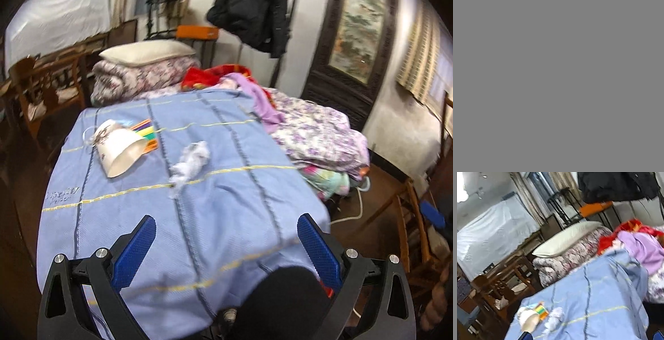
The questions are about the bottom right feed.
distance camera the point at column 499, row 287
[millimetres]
~1233 mm
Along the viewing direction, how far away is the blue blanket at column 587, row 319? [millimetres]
~357 mm
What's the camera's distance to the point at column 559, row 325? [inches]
~15.8 in
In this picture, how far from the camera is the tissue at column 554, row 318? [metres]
~0.407 m
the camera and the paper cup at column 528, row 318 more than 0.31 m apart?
yes
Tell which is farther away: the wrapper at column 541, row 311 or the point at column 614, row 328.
the wrapper at column 541, row 311
